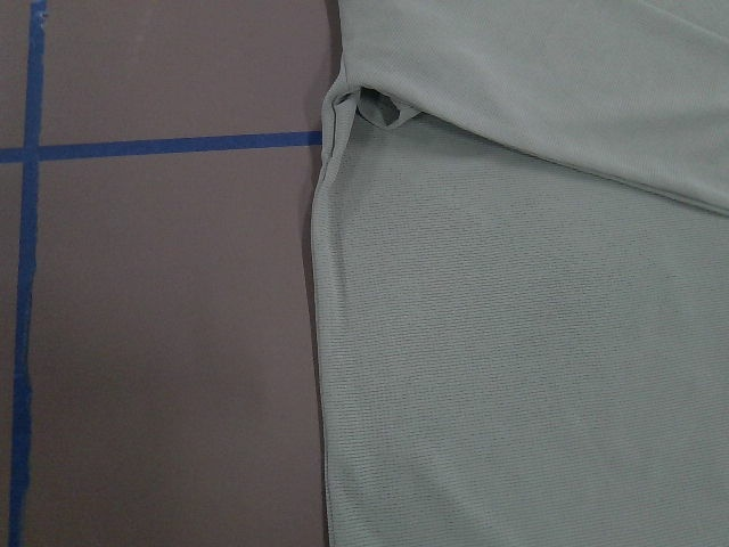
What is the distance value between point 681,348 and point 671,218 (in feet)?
0.293

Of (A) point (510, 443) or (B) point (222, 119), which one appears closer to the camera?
(A) point (510, 443)

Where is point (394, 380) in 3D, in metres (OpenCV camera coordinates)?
(0.018, 0.062, 0.317)

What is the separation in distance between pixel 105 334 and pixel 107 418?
0.048m

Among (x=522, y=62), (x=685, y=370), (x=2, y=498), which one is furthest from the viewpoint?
(x=522, y=62)

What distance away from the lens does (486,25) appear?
1.269 ft

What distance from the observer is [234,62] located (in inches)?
14.16

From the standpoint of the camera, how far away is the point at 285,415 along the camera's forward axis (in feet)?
1.006

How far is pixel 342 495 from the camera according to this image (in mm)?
298

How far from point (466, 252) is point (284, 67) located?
17.7cm

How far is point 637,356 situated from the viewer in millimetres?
337

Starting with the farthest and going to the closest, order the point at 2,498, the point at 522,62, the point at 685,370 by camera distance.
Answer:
the point at 522,62
the point at 685,370
the point at 2,498

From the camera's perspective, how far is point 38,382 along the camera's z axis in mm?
297

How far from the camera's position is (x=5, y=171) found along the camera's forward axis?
324 millimetres

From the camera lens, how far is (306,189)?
0.343 metres

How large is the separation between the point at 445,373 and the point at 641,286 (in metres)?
0.145

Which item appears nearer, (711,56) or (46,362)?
(46,362)

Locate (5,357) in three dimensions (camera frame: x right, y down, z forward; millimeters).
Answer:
(-204, 46, 298)

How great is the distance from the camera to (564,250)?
13.73 inches

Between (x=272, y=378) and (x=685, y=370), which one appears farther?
(x=685, y=370)

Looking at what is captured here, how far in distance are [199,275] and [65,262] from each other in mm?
79

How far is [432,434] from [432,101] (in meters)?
0.215

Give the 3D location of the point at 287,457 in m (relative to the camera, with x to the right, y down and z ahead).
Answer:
(-0.044, 0.103, 0.301)
